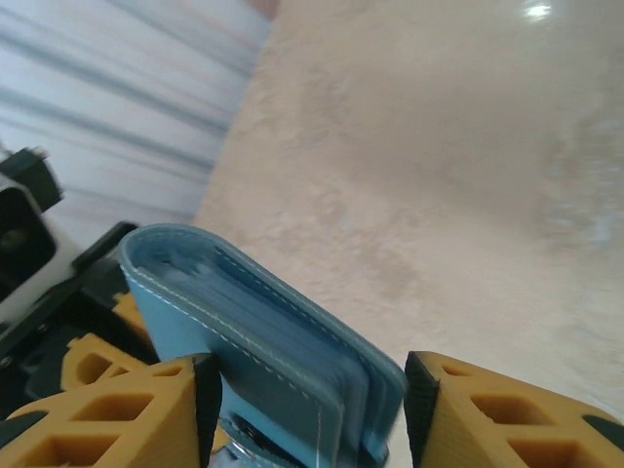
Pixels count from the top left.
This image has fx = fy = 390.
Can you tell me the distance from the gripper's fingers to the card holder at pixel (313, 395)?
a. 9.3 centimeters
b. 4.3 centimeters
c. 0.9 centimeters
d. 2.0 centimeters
d
